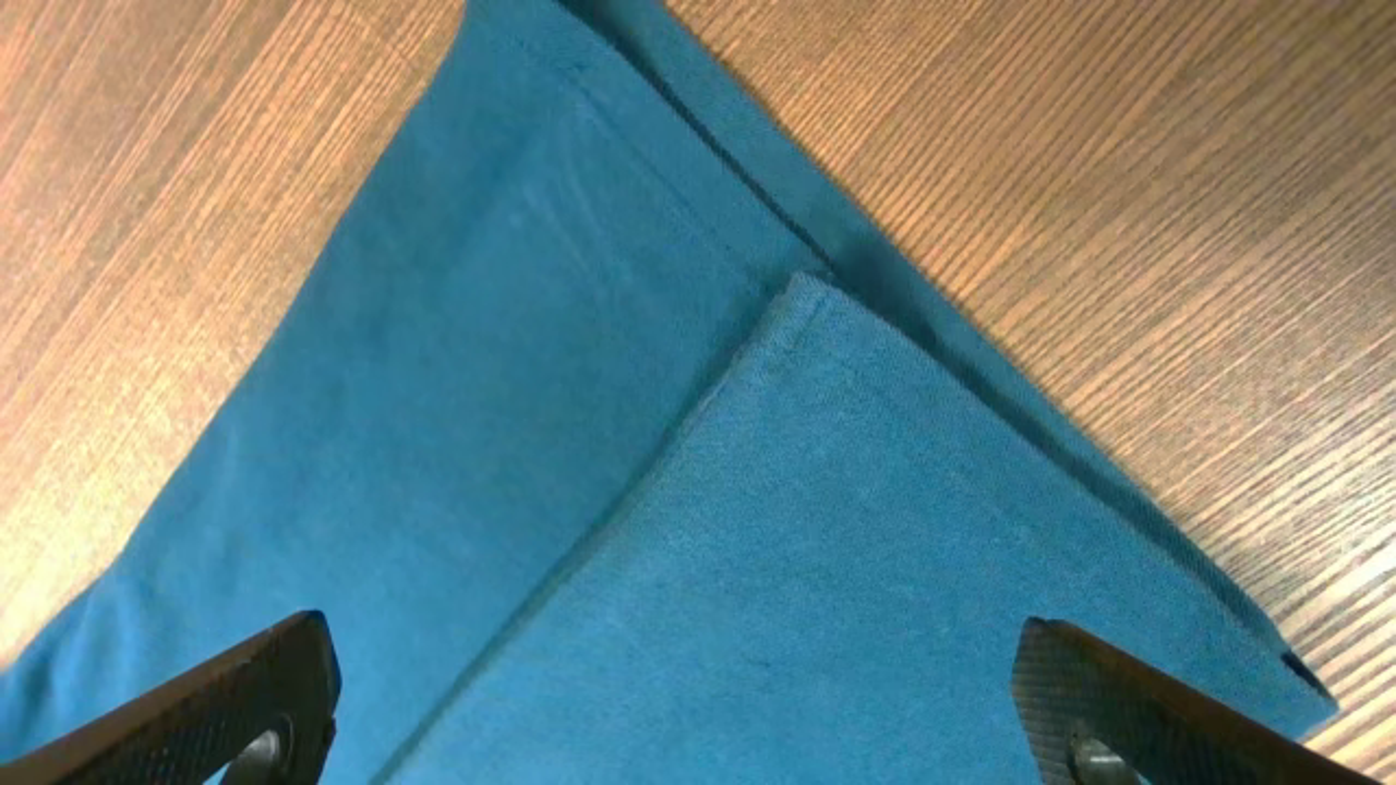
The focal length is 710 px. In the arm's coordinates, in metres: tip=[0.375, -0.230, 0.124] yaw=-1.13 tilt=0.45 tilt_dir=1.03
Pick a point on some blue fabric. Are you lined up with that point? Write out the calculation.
Blue fabric: pixel (590, 219)
Where the gripper would land: (802, 480)
Offset right in the picture ≈ -0.072 m
Offset up in the picture ≈ 0.084 m
Picture right, in the arm's axes = (cos(yaw), sin(yaw)) = (cos(-1.13), sin(-1.13)) = (0.427, -0.904)
Picture up, in the arm's axes = (-sin(yaw), cos(yaw)) = (0.904, 0.427)
Move = offset right * picture right + offset up * picture up = -0.072 * (0.427, -0.904) + 0.084 * (0.904, 0.427) = (0.045, 0.101) m
Target = tip + move = (0.375, -0.230) + (0.045, 0.101) = (0.420, -0.129) m
Length of the move = sqrt(0.045^2 + 0.101^2) = 0.111 m
Lined up (within 0.02 m)? 0.111 >= 0.02, so no
